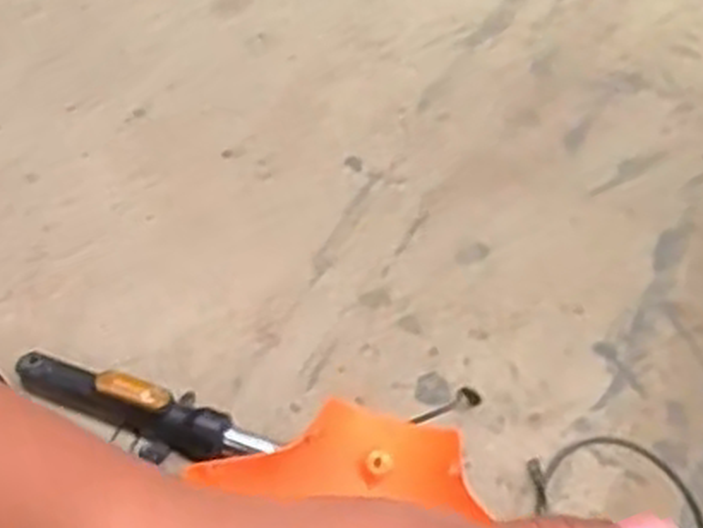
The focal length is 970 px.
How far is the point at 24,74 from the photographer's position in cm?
124.0

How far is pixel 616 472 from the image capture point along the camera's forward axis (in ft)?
3.01

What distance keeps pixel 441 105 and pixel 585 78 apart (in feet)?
0.66

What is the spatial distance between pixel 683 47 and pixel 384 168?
1.617 feet

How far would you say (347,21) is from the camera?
1381mm

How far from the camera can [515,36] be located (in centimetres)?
139.3

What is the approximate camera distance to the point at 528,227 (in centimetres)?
113.8

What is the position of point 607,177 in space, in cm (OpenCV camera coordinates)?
(29.6, -9.9, 120.4)

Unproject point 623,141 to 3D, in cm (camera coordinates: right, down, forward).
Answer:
(32.4, -14.6, 124.6)

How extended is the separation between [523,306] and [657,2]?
25.19 inches

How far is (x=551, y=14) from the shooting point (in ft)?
4.76

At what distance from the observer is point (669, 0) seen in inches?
58.12

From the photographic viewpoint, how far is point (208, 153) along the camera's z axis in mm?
1172

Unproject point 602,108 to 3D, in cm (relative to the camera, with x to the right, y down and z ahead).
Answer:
(30.9, -19.2, 129.0)

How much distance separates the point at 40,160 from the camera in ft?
3.75
